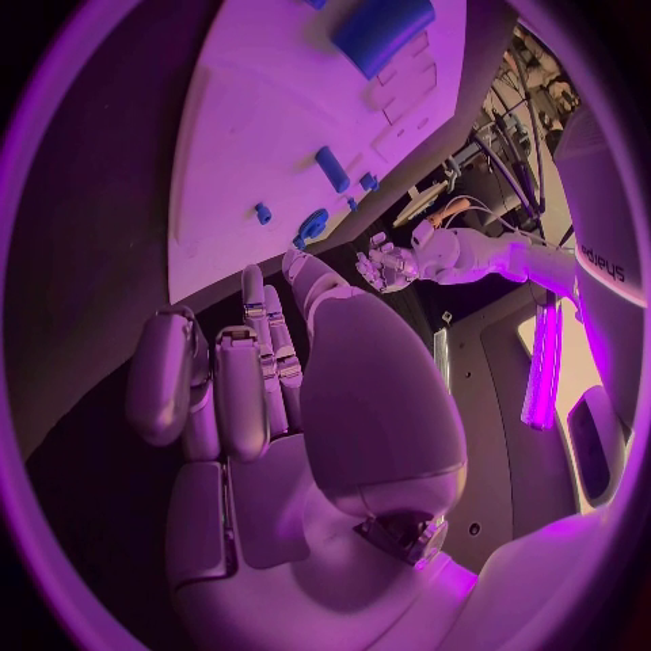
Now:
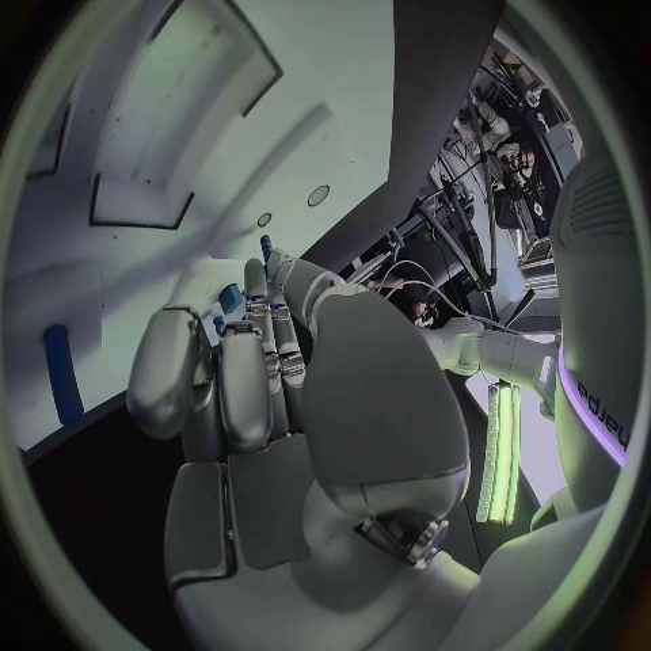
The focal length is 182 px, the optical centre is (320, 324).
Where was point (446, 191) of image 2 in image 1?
[498, 124]
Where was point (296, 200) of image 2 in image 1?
[414, 124]
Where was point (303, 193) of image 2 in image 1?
[417, 121]
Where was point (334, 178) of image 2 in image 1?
[430, 115]
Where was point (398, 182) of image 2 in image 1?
[460, 113]
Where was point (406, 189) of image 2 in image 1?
[465, 118]
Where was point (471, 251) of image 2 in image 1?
[522, 180]
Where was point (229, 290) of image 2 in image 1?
[369, 174]
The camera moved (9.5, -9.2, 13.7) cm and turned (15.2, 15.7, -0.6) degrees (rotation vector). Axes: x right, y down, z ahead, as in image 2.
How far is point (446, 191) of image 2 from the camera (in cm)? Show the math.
Same point in image 1: (498, 124)
Lens distortion: too large to triangulate
Depth ~ 49.5 cm
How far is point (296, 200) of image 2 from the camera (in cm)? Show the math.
Same point in image 1: (414, 124)
Lens distortion: too large to triangulate
Depth ~ 13.0 cm
